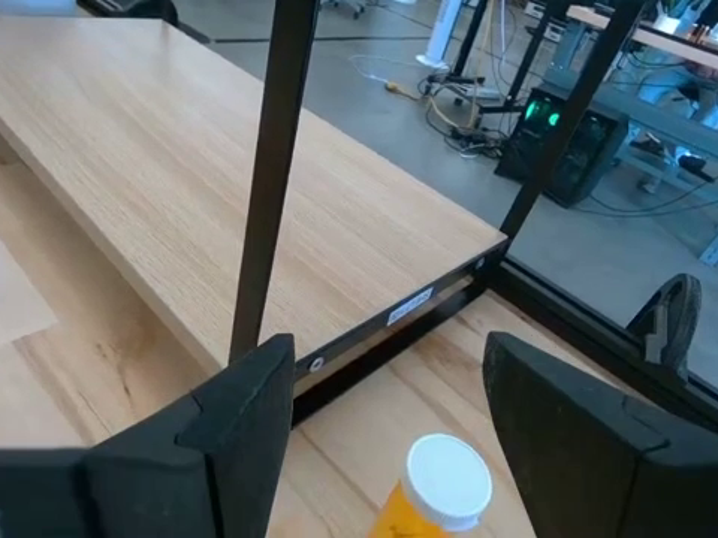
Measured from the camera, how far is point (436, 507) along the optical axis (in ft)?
0.456

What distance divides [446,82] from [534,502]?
3.649 meters

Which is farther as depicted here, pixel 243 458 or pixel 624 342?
pixel 624 342

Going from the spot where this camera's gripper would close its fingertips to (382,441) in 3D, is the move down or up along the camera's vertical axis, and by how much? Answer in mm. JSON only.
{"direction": "down", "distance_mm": 58}

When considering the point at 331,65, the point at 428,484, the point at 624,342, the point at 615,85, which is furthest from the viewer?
the point at 331,65

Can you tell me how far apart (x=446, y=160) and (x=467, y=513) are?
2736 mm

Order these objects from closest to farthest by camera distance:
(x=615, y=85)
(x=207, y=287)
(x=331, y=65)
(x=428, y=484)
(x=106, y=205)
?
(x=428, y=484)
(x=207, y=287)
(x=106, y=205)
(x=615, y=85)
(x=331, y=65)

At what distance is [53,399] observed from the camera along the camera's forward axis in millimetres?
194

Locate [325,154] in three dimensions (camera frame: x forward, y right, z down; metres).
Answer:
(0.336, -0.024, -0.080)

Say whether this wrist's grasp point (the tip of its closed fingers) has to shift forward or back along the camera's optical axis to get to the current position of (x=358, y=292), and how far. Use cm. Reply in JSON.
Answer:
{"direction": "forward", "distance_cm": 11.9}

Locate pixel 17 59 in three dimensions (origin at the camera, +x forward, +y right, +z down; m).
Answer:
(0.332, -0.242, -0.149)

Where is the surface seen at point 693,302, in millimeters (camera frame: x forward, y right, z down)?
(273, 188, 19)

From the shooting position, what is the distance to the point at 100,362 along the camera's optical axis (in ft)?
0.700

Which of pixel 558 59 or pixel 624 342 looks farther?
pixel 558 59

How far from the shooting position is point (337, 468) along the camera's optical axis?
199 millimetres

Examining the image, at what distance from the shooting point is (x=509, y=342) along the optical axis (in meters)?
0.098

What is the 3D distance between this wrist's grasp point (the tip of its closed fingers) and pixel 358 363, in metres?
0.138

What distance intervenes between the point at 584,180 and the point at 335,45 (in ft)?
7.897

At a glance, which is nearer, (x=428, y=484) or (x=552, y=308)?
(x=428, y=484)

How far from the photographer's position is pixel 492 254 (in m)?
0.300

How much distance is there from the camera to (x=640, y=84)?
8.595 ft

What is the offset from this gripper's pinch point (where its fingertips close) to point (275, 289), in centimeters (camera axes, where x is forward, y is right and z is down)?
(10.5, -4.5, -1.0)

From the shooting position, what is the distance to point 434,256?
26.9cm

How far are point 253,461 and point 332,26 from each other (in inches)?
179.15

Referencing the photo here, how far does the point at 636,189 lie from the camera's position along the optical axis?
123.85 inches

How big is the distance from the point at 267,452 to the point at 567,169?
9.469 ft

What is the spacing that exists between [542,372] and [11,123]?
312 mm
